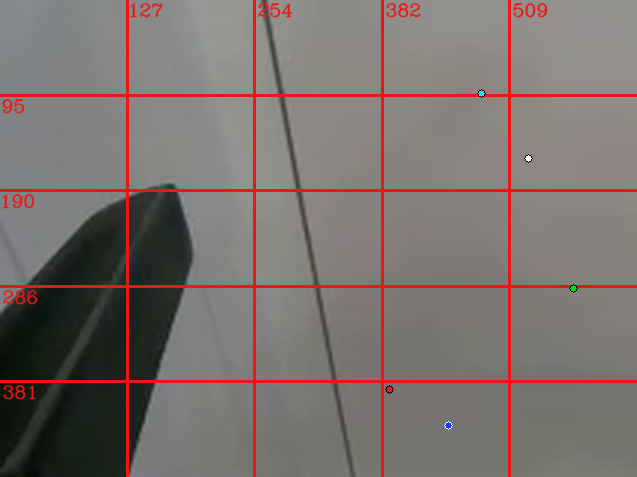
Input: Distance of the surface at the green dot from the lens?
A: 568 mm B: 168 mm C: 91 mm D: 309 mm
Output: A
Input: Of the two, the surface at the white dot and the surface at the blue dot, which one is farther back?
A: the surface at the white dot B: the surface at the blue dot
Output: B
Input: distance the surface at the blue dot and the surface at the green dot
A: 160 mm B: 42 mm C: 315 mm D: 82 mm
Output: A
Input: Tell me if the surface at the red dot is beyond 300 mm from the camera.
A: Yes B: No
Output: A
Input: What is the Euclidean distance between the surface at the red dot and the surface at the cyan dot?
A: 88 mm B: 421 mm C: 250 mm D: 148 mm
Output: C
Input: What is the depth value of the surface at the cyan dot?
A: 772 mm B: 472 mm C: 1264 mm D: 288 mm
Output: B
